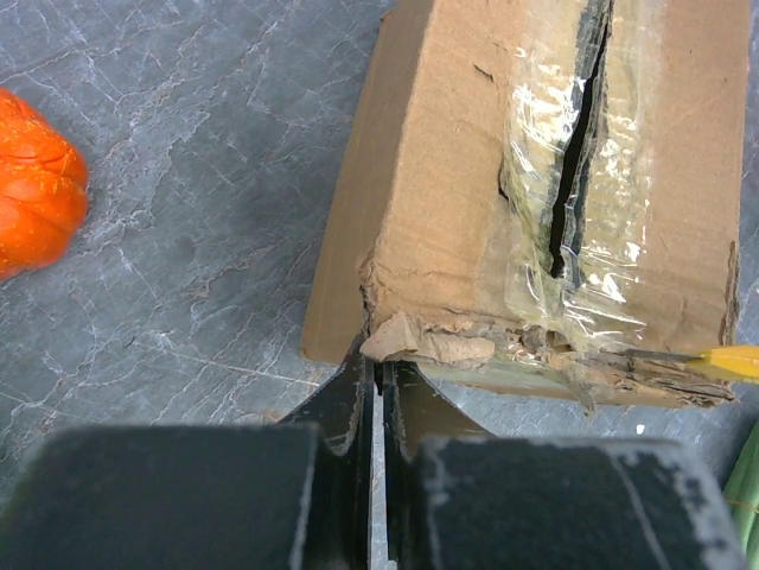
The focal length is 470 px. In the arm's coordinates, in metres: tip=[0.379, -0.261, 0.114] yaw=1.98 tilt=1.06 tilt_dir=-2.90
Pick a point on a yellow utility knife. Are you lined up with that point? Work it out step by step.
Yellow utility knife: pixel (739, 361)
Spot straight below the gripper: (379, 346)
Offset right in the image ≈ 0.076 m
Offset up in the image ≈ -0.006 m
Image right, in the arm's axes = (cos(yaw), sin(yaw)) = (cos(1.98), sin(1.98)) = (-0.398, 0.917)
Image up, in the arm's axes = (-sin(yaw), cos(yaw)) = (-0.917, -0.398)
Move = offset right × image right + offset up × image up = 0.076 × (-0.398, 0.917) + (-0.006) × (-0.917, -0.398) = (-0.025, 0.072) m
New position = tip + move = (0.379, -0.261) + (-0.025, 0.072) = (0.354, -0.189) m
Length of the move = √((-0.025)² + 0.072²) = 0.076 m
Lined up (within 0.02 m)? 0.076 ≥ 0.02, so no
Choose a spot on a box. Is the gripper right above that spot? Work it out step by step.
Box: pixel (441, 246)
Spot straight below the gripper: (379, 346)
Offset right in the image ≈ 0.008 m
Offset up in the image ≈ 0.026 m
Image right, in the arm's axes = (cos(yaw), sin(yaw)) = (cos(1.98), sin(1.98)) = (-0.398, 0.917)
Image up, in the arm's axes = (-sin(yaw), cos(yaw)) = (-0.917, -0.398)
Move = offset right × image right + offset up × image up = 0.008 × (-0.398, 0.917) + 0.026 × (-0.917, -0.398) = (-0.027, -0.003) m
New position = tip + move = (0.379, -0.261) + (-0.027, -0.003) = (0.352, -0.264) m
Length of the move = √((-0.027)² + (-0.003)²) = 0.027 m
Lined up (within 0.02 m)? 0.027 ≥ 0.02, so no
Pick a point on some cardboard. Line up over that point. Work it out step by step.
Cardboard: pixel (418, 244)
Spot straight below the gripper: (379, 346)
Offset right in the image ≈ 0.001 m
Offset up in the image ≈ 0.026 m
Image right, in the arm's axes = (cos(yaw), sin(yaw)) = (cos(1.98), sin(1.98)) = (-0.398, 0.917)
Image up, in the arm's axes = (-sin(yaw), cos(yaw)) = (-0.917, -0.398)
Move = offset right × image right + offset up × image up = 0.001 × (-0.398, 0.917) + 0.026 × (-0.917, -0.398) = (-0.024, -0.009) m
New position = tip + move = (0.379, -0.261) + (-0.024, -0.009) = (0.355, -0.270) m
Length of the move = √((-0.024)² + (-0.009)²) = 0.026 m
Lined up already (within 0.02 m)? 0.026 ≥ 0.02, so no
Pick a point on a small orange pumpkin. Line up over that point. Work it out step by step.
Small orange pumpkin: pixel (43, 171)
Spot straight below the gripper: (379, 346)
Offset right in the image ≈ -0.117 m
Offset up in the image ≈ 0.066 m
Image right, in the arm's axes = (cos(yaw), sin(yaw)) = (cos(1.98), sin(1.98)) = (-0.398, 0.917)
Image up, in the arm's axes = (-sin(yaw), cos(yaw)) = (-0.917, -0.398)
Move = offset right × image right + offset up × image up = -0.117 × (-0.398, 0.917) + 0.066 × (-0.917, -0.398) = (-0.014, -0.134) m
New position = tip + move = (0.379, -0.261) + (-0.014, -0.134) = (0.365, -0.395) m
Length of the move = √((-0.014)² + (-0.134)²) = 0.135 m
Lined up already (within 0.02 m)? 0.135 ≥ 0.02, so no
